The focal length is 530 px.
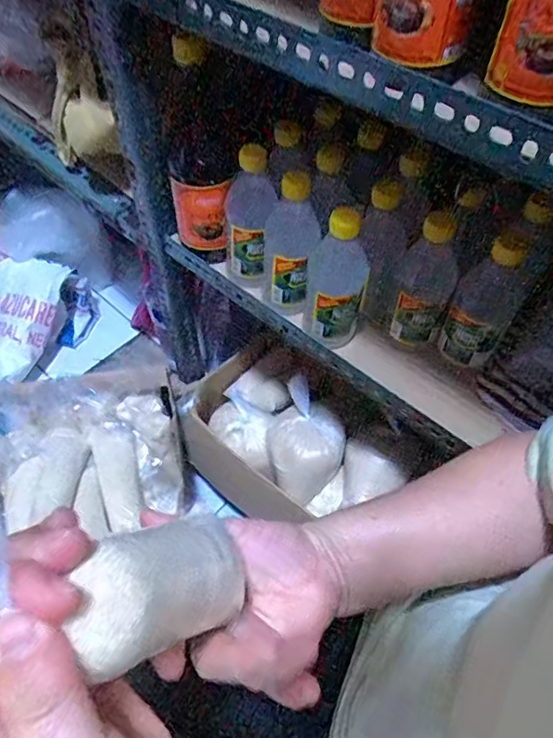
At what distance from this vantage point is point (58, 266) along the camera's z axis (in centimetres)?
103.0

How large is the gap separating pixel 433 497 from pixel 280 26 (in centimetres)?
33.8

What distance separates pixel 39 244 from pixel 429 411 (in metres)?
0.83

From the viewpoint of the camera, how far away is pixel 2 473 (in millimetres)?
741

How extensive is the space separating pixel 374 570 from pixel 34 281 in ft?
3.03

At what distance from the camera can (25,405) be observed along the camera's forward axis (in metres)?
0.78

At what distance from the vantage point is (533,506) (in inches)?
13.36

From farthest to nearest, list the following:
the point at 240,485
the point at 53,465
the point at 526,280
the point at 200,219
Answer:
the point at 240,485, the point at 53,465, the point at 200,219, the point at 526,280

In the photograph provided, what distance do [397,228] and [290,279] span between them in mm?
136

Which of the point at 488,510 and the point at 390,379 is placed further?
the point at 390,379

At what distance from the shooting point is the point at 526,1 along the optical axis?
0.902ft

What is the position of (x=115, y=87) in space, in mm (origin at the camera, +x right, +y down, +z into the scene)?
(-173, -302, 567)

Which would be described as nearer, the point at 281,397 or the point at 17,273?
the point at 281,397

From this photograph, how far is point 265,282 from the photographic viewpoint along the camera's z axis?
662 mm

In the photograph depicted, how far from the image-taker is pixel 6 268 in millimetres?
1032

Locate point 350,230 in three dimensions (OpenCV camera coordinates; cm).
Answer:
(7.0, -12.9, 49.4)

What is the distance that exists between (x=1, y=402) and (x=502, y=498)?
2.281ft

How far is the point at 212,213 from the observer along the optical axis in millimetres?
626

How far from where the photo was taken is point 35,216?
103.2 cm

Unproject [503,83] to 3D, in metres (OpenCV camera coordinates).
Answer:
(0.134, -0.168, 0.311)

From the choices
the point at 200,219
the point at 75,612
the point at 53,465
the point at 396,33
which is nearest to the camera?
the point at 75,612

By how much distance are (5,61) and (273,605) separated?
1001mm

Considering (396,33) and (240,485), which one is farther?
(240,485)
